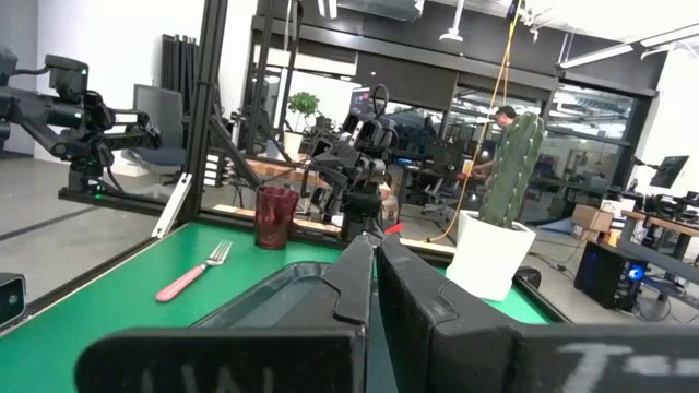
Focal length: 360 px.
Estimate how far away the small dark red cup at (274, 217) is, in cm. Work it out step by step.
True size ≈ 7.5 cm
Edges: (255, 216), (292, 219)
Size in the image = √((292 - 255)² + (219 - 216)²) = 37 px
Depth = focal length · true size / size in the image = 360 · 7.5 / 37 = 73.0 cm
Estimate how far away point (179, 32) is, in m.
3.768
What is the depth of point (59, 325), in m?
0.382
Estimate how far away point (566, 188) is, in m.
5.016
